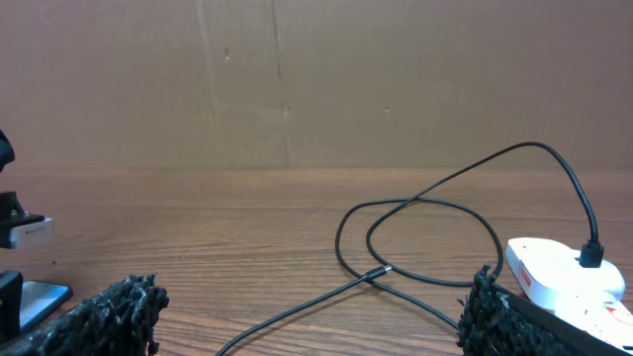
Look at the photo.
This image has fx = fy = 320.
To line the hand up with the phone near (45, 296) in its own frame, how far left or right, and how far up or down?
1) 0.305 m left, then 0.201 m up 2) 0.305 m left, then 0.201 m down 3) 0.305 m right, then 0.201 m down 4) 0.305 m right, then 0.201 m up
2)

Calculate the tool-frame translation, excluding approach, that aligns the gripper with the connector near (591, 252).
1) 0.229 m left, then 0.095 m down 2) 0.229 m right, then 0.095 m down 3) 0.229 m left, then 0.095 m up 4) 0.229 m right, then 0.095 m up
2)

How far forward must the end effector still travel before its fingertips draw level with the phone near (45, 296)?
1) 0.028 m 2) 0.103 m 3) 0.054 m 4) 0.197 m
4)

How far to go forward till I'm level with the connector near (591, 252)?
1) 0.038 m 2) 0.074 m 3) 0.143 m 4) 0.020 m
3)

